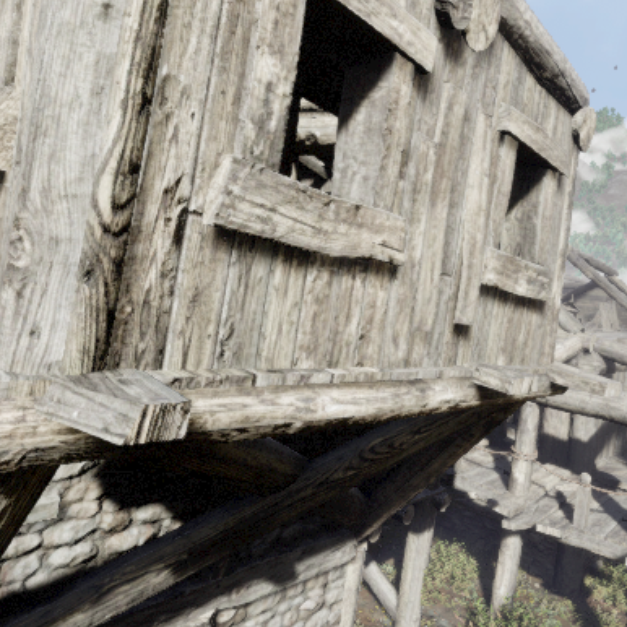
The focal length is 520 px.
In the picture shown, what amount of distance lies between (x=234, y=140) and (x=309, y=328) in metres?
1.02

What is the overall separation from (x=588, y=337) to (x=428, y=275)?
9291 millimetres

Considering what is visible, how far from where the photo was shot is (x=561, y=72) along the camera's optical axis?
14.4ft

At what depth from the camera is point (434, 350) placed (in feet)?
12.1

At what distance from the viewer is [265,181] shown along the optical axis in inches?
94.9

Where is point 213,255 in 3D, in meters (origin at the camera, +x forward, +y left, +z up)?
(2.40, 0.42, 0.26)

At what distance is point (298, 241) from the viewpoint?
2604 millimetres

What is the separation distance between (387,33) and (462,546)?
12291 mm

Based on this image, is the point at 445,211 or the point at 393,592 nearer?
the point at 445,211

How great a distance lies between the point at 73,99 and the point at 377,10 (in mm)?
1668

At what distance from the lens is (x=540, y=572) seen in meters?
11.1

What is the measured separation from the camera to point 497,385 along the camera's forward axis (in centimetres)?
378

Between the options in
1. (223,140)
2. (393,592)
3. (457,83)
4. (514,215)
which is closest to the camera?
(223,140)

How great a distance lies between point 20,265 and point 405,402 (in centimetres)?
226

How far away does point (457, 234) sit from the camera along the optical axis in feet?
12.1

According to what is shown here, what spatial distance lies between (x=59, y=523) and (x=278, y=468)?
178 centimetres

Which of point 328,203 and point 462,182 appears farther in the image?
point 462,182

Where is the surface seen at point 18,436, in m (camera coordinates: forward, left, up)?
(1.88, 0.94, -0.40)

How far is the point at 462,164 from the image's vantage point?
143 inches

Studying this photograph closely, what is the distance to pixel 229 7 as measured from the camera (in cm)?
226

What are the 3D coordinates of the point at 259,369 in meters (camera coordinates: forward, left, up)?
(2.64, 0.24, -0.27)

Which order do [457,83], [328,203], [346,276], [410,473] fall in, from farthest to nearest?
1. [410,473]
2. [457,83]
3. [346,276]
4. [328,203]
